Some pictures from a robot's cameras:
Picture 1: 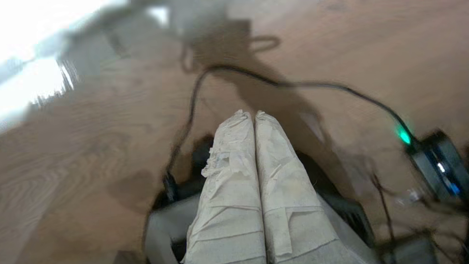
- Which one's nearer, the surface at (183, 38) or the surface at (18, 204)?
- the surface at (183, 38)
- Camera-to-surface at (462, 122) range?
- 80 cm
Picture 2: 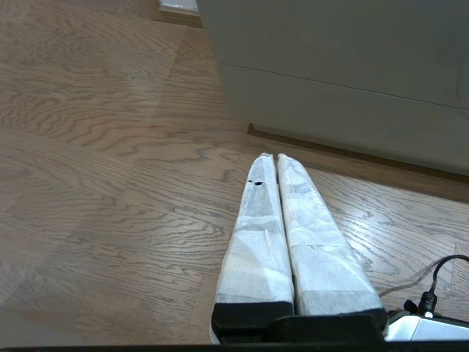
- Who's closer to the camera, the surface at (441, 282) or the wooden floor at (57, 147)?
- the surface at (441, 282)
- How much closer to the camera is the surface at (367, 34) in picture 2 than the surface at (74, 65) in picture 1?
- 29 cm
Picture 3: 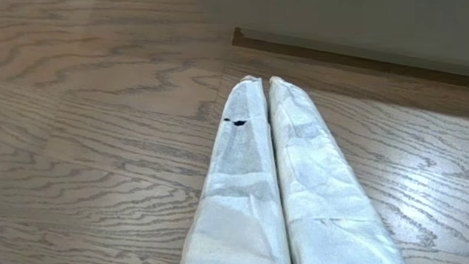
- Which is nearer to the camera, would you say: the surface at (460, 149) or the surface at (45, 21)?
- the surface at (460, 149)
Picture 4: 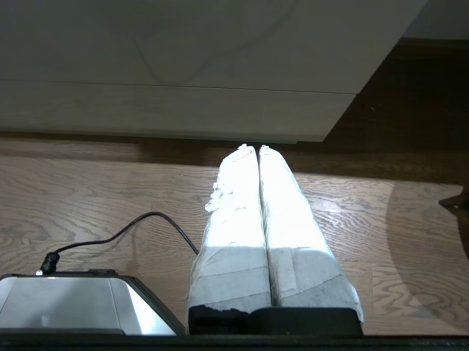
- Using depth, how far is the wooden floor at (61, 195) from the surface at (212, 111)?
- 53 cm
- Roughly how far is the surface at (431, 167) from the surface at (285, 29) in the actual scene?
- 71 cm
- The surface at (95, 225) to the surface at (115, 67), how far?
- 50 cm
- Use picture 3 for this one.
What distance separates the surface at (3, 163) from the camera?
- 95 cm
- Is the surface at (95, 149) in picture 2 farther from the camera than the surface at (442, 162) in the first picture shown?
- yes
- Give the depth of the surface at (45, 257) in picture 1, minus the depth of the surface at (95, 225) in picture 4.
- 24 cm
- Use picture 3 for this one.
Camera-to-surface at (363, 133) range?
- 90 cm
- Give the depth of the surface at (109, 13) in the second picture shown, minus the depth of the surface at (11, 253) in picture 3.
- 27 cm
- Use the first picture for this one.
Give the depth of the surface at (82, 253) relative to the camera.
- 108 cm
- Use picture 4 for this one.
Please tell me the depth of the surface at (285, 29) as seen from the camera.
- 42 cm
